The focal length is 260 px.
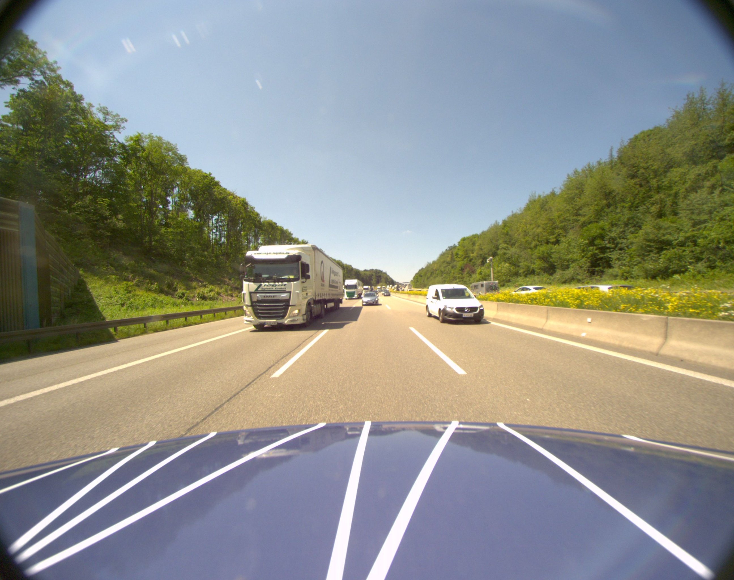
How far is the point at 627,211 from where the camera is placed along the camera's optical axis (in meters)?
39.7

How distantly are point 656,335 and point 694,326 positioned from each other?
576mm

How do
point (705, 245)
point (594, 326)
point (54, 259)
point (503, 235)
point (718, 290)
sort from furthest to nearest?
point (503, 235) → point (705, 245) → point (718, 290) → point (54, 259) → point (594, 326)

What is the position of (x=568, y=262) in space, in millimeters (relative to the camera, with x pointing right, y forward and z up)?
(35215, 45400, 5424)

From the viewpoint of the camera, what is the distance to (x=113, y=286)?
77.7 ft

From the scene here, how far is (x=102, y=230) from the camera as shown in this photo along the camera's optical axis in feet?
114

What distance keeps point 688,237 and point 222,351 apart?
42767 millimetres

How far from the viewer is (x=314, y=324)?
44.2ft

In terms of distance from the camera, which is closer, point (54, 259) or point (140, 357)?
point (140, 357)

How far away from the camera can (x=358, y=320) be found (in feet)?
48.0

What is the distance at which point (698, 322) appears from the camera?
5.24m

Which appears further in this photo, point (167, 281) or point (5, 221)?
point (167, 281)

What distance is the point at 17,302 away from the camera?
8395 millimetres

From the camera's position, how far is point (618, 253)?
117ft

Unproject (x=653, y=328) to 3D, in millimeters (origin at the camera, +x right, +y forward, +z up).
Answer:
(6096, 5508, -764)

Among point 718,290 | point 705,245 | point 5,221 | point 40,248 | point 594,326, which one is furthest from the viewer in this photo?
point 705,245

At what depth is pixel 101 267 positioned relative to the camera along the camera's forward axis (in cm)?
2674

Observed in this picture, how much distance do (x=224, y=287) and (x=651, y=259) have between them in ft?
182

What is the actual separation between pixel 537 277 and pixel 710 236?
31780 mm

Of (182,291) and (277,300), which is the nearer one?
(277,300)

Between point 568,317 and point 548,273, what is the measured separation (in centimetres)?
5399

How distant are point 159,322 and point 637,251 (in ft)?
153

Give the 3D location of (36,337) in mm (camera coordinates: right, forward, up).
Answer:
(-10082, 7818, -1347)
